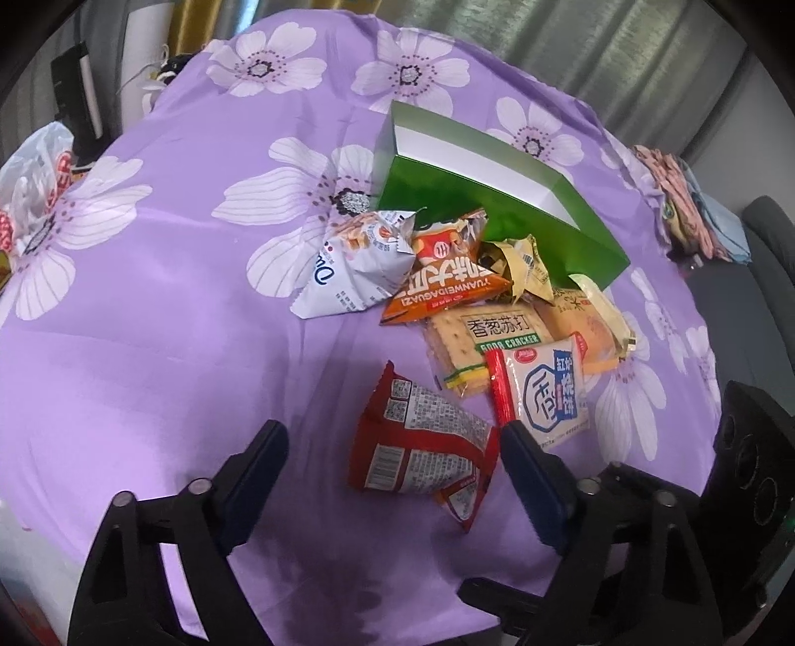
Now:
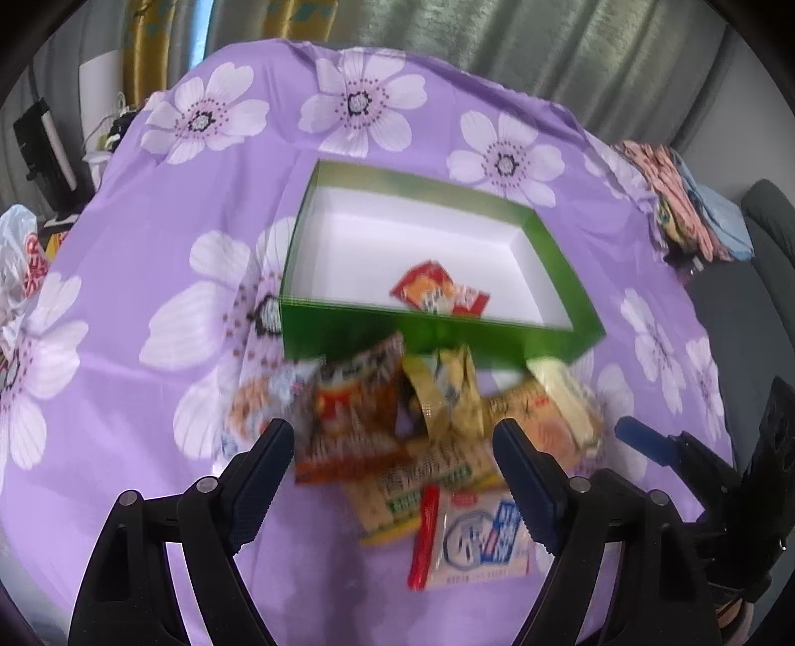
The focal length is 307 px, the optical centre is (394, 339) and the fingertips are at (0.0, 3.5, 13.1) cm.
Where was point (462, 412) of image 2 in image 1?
[535, 279]
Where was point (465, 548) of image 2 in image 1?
[542, 408]
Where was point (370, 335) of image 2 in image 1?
[451, 214]
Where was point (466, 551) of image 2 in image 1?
[544, 411]
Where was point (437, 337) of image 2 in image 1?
[505, 228]
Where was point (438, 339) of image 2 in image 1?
[506, 231]
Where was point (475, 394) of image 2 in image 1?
[543, 267]
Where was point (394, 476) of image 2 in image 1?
[479, 326]
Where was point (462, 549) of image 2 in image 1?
[540, 410]
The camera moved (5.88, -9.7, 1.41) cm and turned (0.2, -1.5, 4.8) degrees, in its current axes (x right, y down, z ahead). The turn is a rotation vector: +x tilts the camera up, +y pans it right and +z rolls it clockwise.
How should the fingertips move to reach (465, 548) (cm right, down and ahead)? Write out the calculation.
Match in image 1: (542, 408)
Lens distortion: too large to triangulate
Depth ≈ 15.2 cm
Right of the camera ≈ 4.3 cm
Down from the camera ≈ 12.7 cm
Offset = (right, down, depth) − fingertips = (4.3, 12.7, 15.2) − (0.0, 3.5, 13.1) = (4.3, 9.2, 2.1) cm
If I closed now, would that point be between the fingertips? no
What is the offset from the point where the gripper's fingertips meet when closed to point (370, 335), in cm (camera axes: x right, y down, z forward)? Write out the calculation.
Match in image 1: (451, 214)
Lens distortion: too large to triangulate
Depth ≈ 19.6 cm
Right of the camera = (x − centre x) × depth / focal length = (370 − 394) × 19.6 / 307 = -1.5 cm
Down from the camera = (y − centre y) × depth / focal length = (335 − 339) × 19.6 / 307 = -0.3 cm
Offset = (right, down, depth) − fingertips = (-1.5, -0.3, 19.6) − (0.0, 3.5, 13.1) = (-1.5, -3.8, 6.5) cm
If I closed now, would that point be between the fingertips? no
